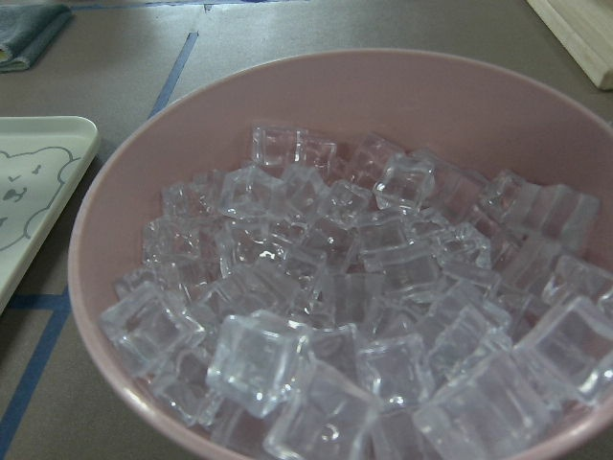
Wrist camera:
1. The ice at (x=259, y=359) width? Reply in plain English.
2.8 cm wide.
